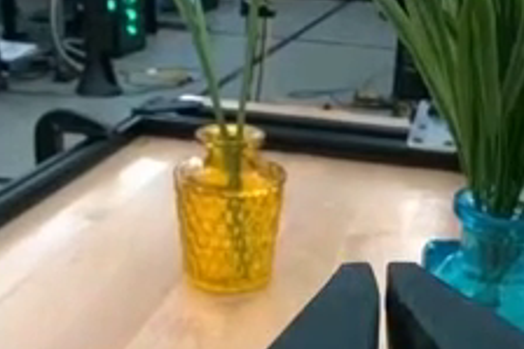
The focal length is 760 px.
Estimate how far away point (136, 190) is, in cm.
66.8
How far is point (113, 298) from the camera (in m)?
0.49
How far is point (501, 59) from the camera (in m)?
0.30
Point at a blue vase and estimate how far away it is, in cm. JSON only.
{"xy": [494, 265], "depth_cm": 32.8}
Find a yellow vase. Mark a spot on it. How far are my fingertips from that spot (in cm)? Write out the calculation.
Where the fingertips would meet: pixel (380, 311), depth ≈ 11.0 cm
Yellow vase: pixel (228, 181), depth ≈ 49.3 cm
Ahead = object depth - fingertip depth = 49.3 - 11.0 = 38.3 cm
Right of the fingertips ≈ -6.3 cm
Down from the fingertips ≈ -1.7 cm
Total distance = sqrt(ahead^2 + right^2 + down^2) = sqrt(38.3^2 + (-6.3)^2 + (-1.7)^2) = 38.9 cm
